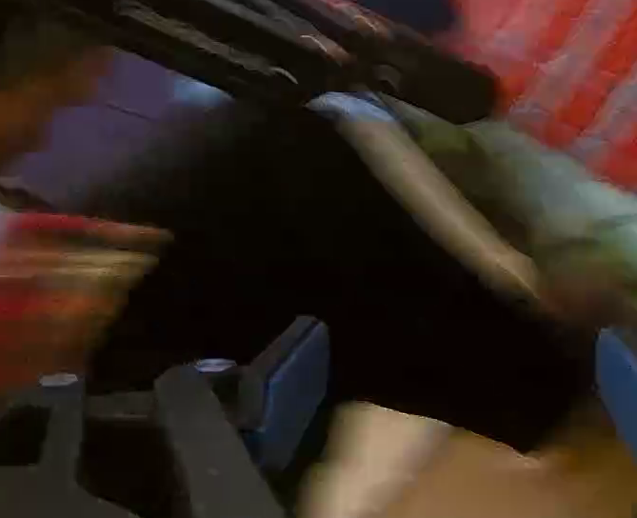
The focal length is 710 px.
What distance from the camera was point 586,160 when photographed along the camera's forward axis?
24.2 cm

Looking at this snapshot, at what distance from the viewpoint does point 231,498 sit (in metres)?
0.069

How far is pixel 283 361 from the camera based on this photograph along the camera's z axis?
0.110m

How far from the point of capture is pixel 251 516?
0.218 ft

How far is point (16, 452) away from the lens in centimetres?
8.5

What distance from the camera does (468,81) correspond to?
0.790 ft

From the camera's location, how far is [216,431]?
3.24 inches
